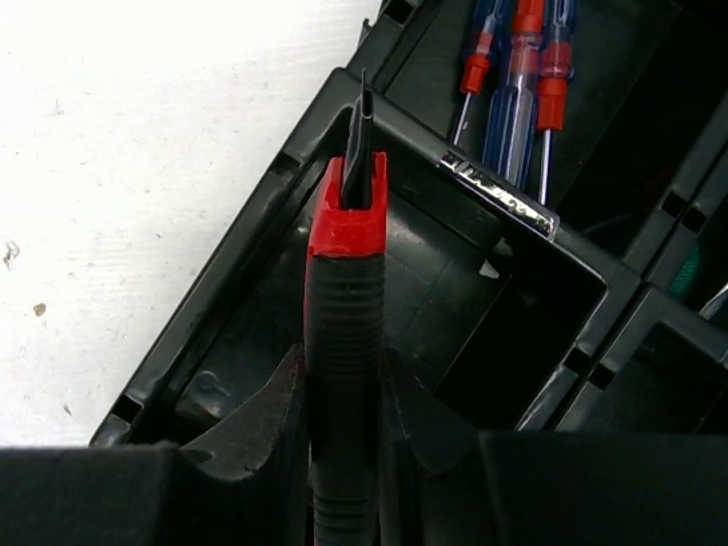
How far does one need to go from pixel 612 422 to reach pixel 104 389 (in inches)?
9.34

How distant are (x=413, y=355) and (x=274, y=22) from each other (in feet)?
0.542

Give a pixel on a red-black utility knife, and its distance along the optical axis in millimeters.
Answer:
(343, 302), 111 millimeters

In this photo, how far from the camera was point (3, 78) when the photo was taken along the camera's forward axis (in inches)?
8.80

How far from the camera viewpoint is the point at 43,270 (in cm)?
22.6

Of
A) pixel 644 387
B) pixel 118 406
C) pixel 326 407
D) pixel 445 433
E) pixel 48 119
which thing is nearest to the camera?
pixel 445 433

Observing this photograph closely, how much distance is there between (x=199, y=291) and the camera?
0.162 meters

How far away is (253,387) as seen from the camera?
0.779 feet

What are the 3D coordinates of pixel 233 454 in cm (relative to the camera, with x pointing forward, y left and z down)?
(7.5, 1.9, 2.6)

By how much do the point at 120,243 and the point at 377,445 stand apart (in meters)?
0.165

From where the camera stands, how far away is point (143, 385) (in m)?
0.159

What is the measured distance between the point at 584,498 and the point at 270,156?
0.224m

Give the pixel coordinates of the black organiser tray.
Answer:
(247,275)

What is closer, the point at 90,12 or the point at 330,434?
the point at 330,434

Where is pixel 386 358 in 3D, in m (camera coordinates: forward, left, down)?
(0.134, -0.006, 0.022)

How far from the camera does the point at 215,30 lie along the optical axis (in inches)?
9.25

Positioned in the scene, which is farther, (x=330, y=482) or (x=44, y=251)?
(x=44, y=251)

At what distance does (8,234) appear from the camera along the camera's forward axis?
22.4 centimetres

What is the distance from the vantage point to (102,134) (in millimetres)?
229
